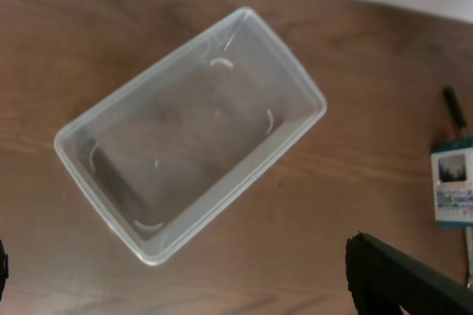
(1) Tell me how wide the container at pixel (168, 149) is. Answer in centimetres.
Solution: approximately 18.4 cm
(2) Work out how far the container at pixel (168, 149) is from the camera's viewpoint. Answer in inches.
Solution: approximately 18.9 in
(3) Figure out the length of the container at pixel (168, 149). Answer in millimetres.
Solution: approximately 318 mm
